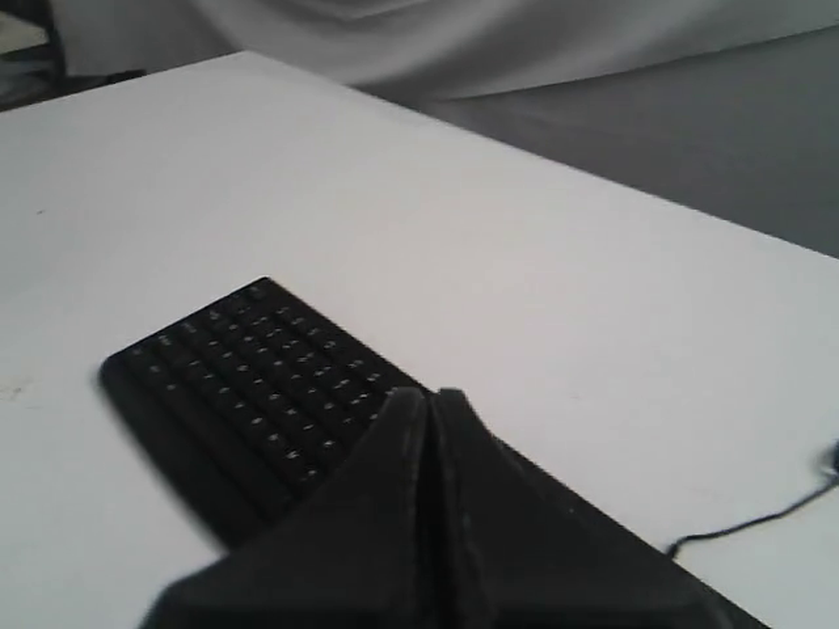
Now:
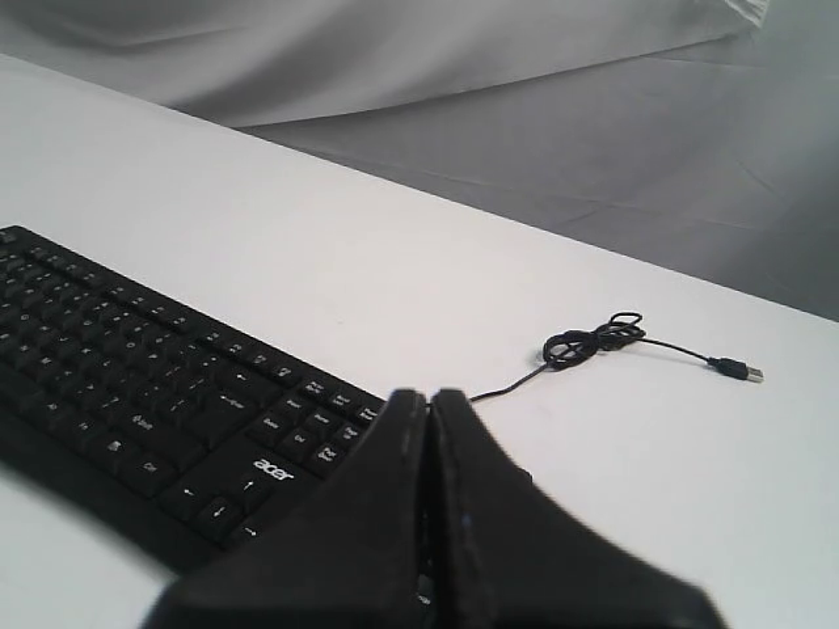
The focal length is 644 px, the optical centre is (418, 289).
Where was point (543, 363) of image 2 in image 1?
[833, 472]
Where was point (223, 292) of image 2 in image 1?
[454, 349]
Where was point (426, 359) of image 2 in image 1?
[681, 454]
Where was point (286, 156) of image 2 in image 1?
[514, 159]
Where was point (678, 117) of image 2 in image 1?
out of view
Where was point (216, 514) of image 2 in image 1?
out of view
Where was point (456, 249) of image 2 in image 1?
[715, 287]
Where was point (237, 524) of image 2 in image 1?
out of view
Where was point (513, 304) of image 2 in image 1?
[792, 374]
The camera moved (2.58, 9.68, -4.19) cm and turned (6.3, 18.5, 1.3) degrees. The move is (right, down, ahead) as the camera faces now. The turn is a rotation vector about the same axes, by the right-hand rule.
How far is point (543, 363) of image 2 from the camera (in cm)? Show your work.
Same point in image 1: (833, 472)
Lens distortion: small
With the camera's turn undone = (833, 472) rotated by (-6.3, -18.5, -1.3) degrees = (595, 514)
Parallax in y = 514 - 363 = 151 px
Pixels from centre = 514 - 289 = 225 px
Depth = (focal length · move down - pixels from centre · move ahead) / parallax = (644 · 9.68 - 225 · (-4.19)) / 151 = (6233.92 - (-942.75)) / 151 = 7176.67 / 151 = 47.5 cm
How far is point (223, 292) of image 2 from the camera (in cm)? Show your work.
Same point in image 1: (454, 349)
Lens distortion: small
With the camera's turn undone = (454, 349) rotated by (-6.3, -18.5, -1.3) degrees = (243, 427)
Parallax in y = 427 - 292 = 135 px
Pixels from centre = 427 - 289 = 138 px
Depth = (focal length · move down - pixels from centre · move ahead) / parallax = (644 · 9.68 - 138 · (-4.19)) / 135 = (6233.92 - (-578.22)) / 135 = 6812.14 / 135 = 50.5 cm
